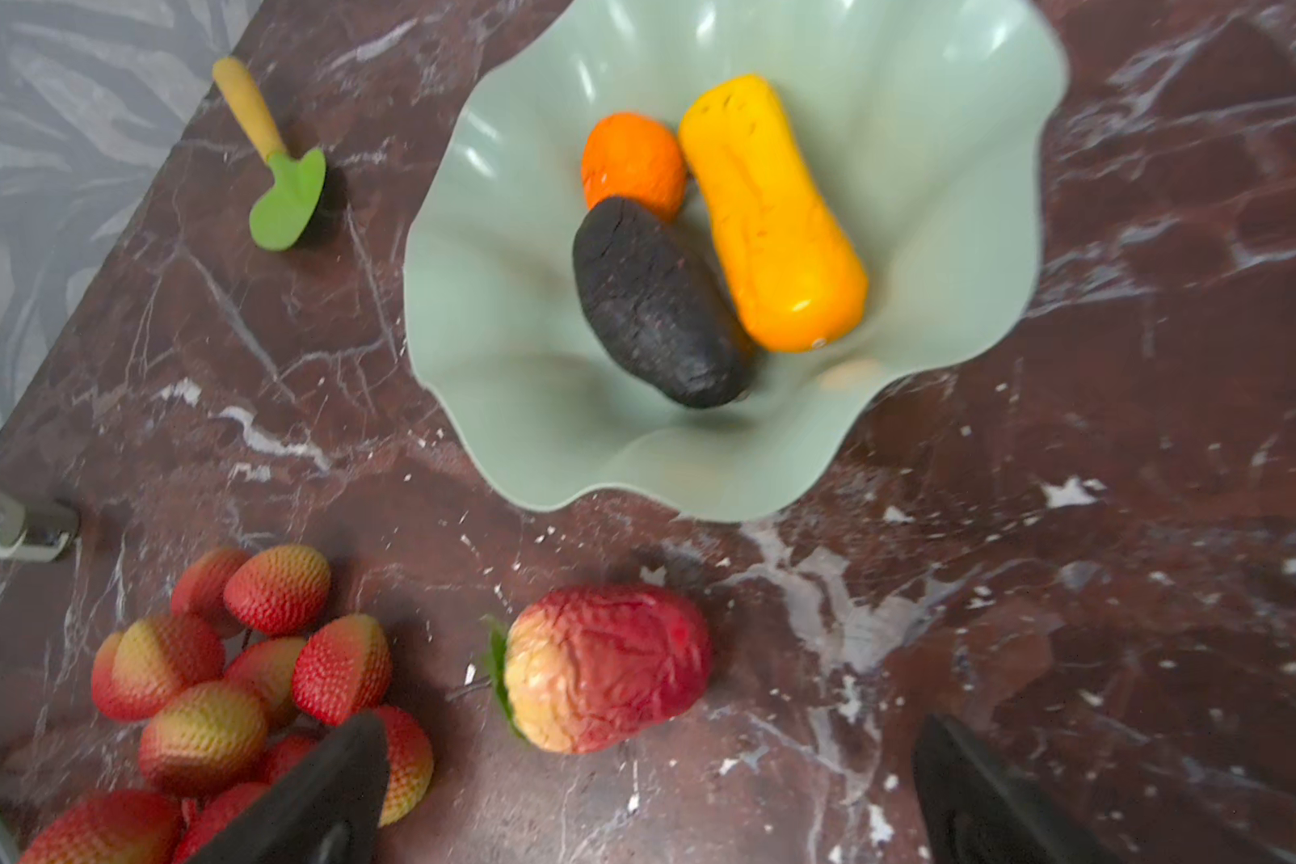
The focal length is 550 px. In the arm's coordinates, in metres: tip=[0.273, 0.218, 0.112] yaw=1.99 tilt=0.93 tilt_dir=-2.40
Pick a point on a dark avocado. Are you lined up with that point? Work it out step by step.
Dark avocado: pixel (657, 309)
Spot straight below the gripper: (758, 704)
Error right in the image ≈ -0.017 m
Error up in the image ≈ 0.119 m
Image right, in the arm's axes = (cos(yaw), sin(yaw)) = (cos(1.99), sin(1.99)) = (-0.407, 0.913)
Image up, in the arm's axes = (-sin(yaw), cos(yaw)) = (-0.913, -0.407)
Move = error right · image right + error up · image up = -0.017 · (-0.407, 0.913) + 0.119 · (-0.913, -0.407) = (-0.102, -0.064) m
New position = tip + move = (0.273, 0.218) + (-0.102, -0.064) = (0.171, 0.154) m
Length of the move = √((-0.102)² + (-0.064)²) = 0.120 m
Lined up (within 0.02 m)? 0.120 ≥ 0.02, so no
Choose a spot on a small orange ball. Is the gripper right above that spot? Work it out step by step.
Small orange ball: pixel (635, 164)
Spot straight below the gripper: (758, 704)
Error right in the image ≈ -0.027 m
Error up in the image ≈ 0.190 m
Image right, in the arm's axes = (cos(yaw), sin(yaw)) = (cos(1.99), sin(1.99)) = (-0.407, 0.913)
Image up, in the arm's axes = (-sin(yaw), cos(yaw)) = (-0.913, -0.407)
Move = error right · image right + error up · image up = -0.027 · (-0.407, 0.913) + 0.190 · (-0.913, -0.407) = (-0.162, -0.102) m
New position = tip + move = (0.273, 0.218) + (-0.162, -0.102) = (0.111, 0.116) m
Length of the move = √((-0.162)² + (-0.102)²) = 0.191 m
Lined up (within 0.02 m)? 0.191 ≥ 0.02, so no
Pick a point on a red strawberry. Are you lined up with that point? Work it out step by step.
Red strawberry: pixel (96, 861)
Spot straight below the gripper: (758, 704)
Error right in the image ≈ -0.165 m
Error up in the image ≈ -0.035 m
Image right, in the arm's axes = (cos(yaw), sin(yaw)) = (cos(1.99), sin(1.99)) = (-0.407, 0.913)
Image up, in the arm's axes = (-sin(yaw), cos(yaw)) = (-0.913, -0.407)
Move = error right · image right + error up · image up = -0.165 · (-0.407, 0.913) + (-0.035) · (-0.913, -0.407) = (0.099, -0.136) m
New position = tip + move = (0.273, 0.218) + (0.099, -0.136) = (0.372, 0.082) m
Length of the move = √(0.099² + (-0.136)²) = 0.168 m
Lined up (within 0.02 m)? 0.168 ≥ 0.02, so no
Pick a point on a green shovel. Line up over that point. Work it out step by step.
Green shovel: pixel (284, 208)
Spot straight below the gripper: (758, 704)
Error right in the image ≈ -0.312 m
Error up in the image ≈ 0.295 m
Image right, in the arm's axes = (cos(yaw), sin(yaw)) = (cos(1.99), sin(1.99)) = (-0.407, 0.913)
Image up, in the arm's axes = (-sin(yaw), cos(yaw)) = (-0.913, -0.407)
Move = error right · image right + error up · image up = -0.312 · (-0.407, 0.913) + 0.295 · (-0.913, -0.407) = (-0.142, -0.405) m
New position = tip + move = (0.273, 0.218) + (-0.142, -0.405) = (0.131, -0.187) m
Length of the move = √((-0.142)² + (-0.405)²) = 0.429 m
Lined up to begin with (within 0.02 m)? 0.429 ≥ 0.02, so no
